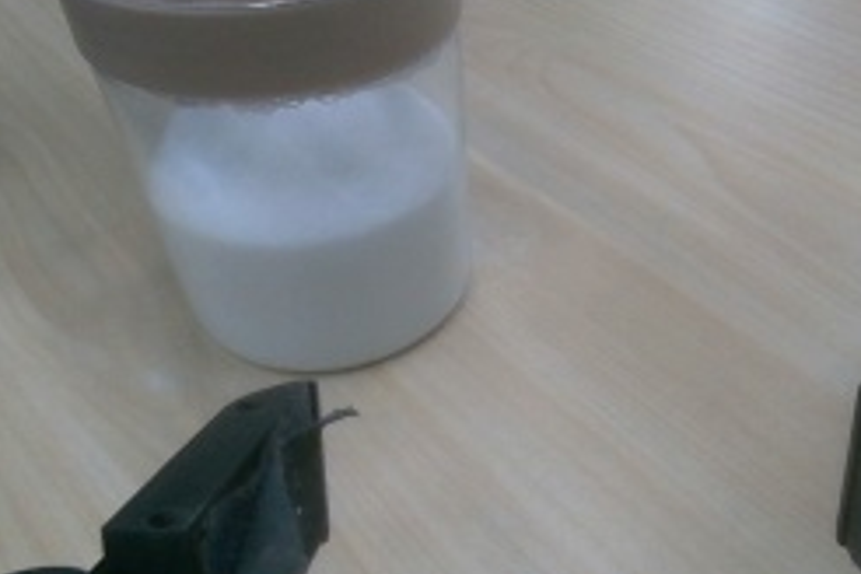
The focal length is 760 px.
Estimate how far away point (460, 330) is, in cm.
20.7
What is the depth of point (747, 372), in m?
0.197
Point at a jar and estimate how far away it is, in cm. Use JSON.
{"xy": [274, 57], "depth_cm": 13.6}
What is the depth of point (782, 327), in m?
0.208
